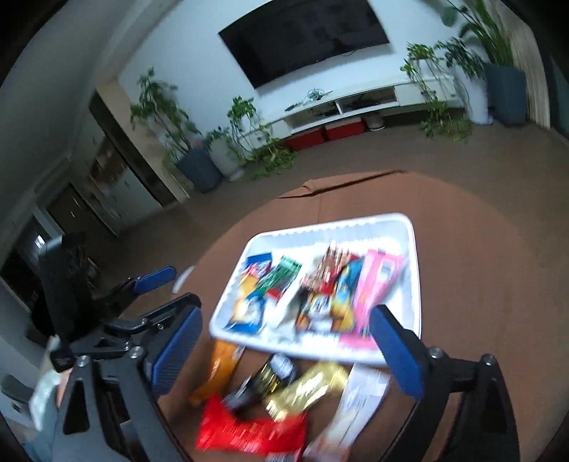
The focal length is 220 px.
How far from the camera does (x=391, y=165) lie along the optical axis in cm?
119.6

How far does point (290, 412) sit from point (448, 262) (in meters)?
0.254

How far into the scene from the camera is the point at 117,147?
7.250 feet

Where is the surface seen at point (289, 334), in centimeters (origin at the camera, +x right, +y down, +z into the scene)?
(0.6, 9.9, 23.2)

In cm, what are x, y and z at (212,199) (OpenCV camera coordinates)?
(-77.0, -50.1, 223.0)

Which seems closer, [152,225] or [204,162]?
[204,162]

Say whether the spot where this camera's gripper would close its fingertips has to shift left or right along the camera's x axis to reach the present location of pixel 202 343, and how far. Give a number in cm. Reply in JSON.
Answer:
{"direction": "left", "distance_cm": 13.7}

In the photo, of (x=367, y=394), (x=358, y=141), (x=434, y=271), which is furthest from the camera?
(x=358, y=141)

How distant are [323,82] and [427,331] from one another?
6.745ft

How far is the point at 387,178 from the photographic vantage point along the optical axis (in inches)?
14.94

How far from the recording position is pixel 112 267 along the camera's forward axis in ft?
9.387

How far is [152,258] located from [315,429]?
7.891 feet

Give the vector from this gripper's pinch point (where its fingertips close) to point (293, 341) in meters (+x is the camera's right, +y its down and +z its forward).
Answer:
(0.009, 0.070, 0.099)

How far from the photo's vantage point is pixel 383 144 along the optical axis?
1.393 m

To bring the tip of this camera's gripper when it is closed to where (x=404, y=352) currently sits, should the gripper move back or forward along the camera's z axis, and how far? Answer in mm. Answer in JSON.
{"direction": "back", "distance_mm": 56}

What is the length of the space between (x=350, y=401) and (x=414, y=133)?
181.8 cm

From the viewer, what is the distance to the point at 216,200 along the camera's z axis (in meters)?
2.141

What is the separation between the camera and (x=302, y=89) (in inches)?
63.86

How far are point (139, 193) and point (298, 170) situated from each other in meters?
2.688

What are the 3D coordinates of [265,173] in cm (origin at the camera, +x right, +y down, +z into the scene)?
(-17.0, -67.5, 194.7)

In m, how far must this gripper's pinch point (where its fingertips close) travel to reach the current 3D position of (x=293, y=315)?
0.125

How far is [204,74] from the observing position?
160.7 centimetres

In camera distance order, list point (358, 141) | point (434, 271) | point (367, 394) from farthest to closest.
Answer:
point (358, 141)
point (434, 271)
point (367, 394)

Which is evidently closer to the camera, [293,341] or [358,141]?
[293,341]

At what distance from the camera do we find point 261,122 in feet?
5.964

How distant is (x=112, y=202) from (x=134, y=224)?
0.671 metres

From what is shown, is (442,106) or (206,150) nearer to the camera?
(442,106)
